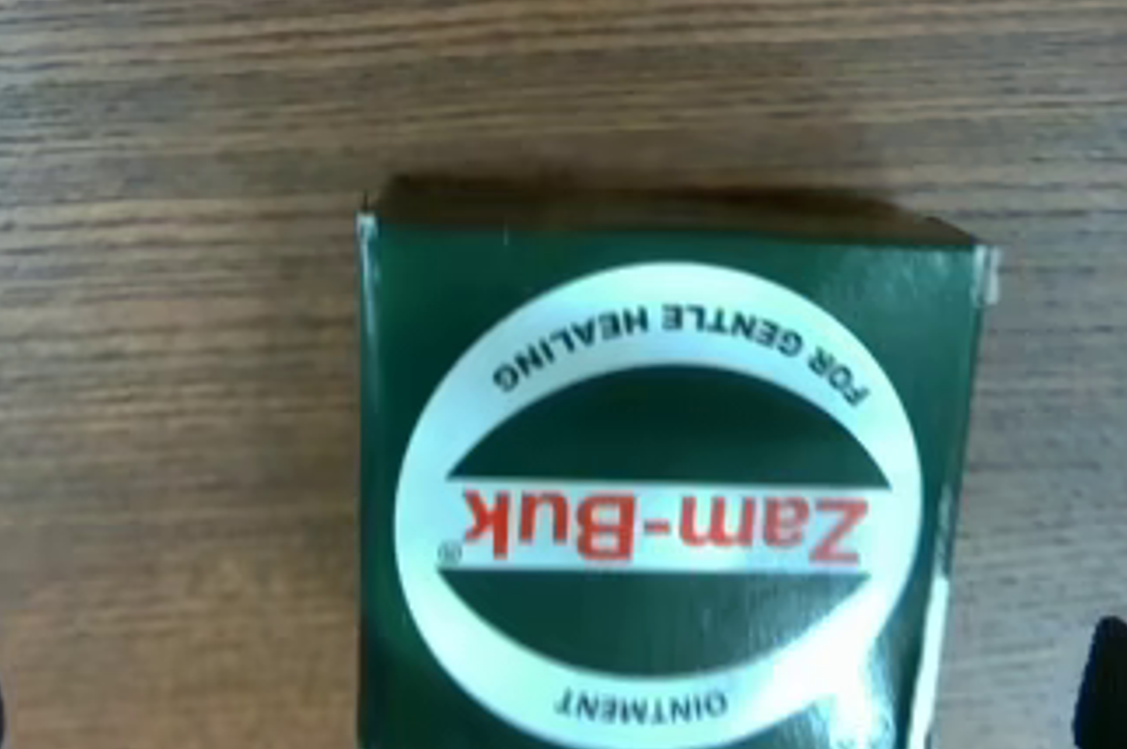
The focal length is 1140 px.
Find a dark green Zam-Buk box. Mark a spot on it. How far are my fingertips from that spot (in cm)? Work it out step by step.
Where the fingertips would meet: at (565, 672), depth ≈ 9.5 cm
Dark green Zam-Buk box: at (666, 386), depth ≈ 11.8 cm
Ahead = object depth − fingertip depth = 11.8 − 9.5 = 2.3 cm
Right of the fingertips ≈ 1.1 cm
Down from the fingertips ≈ -2.1 cm
Total distance = √(ahead² + right² + down²) = √(2.3² + 1.1² + (-2.1)²) = 3.3 cm
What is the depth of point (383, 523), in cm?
12.0
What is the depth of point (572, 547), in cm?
12.1
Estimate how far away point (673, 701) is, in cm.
12.5
